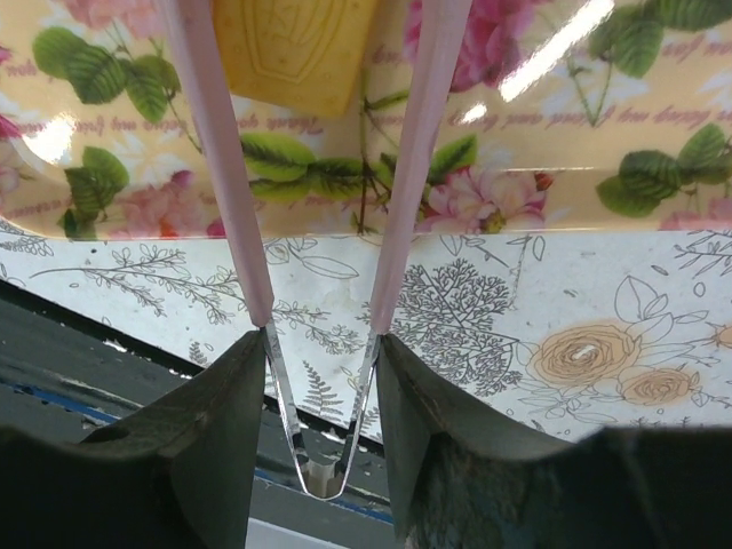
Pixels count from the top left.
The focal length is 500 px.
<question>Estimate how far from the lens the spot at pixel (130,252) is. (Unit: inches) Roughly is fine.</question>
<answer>Approx. 7 in.</answer>
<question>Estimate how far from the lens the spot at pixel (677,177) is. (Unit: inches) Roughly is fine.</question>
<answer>Approx. 6 in.</answer>
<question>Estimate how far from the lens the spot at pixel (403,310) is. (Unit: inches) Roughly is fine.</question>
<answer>Approx. 7 in.</answer>
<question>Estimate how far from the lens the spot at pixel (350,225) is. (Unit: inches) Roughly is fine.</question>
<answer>Approx. 6 in.</answer>
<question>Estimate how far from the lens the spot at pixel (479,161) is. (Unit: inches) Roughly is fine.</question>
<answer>Approx. 6 in.</answer>
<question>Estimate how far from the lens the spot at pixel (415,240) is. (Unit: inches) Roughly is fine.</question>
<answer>Approx. 6 in.</answer>
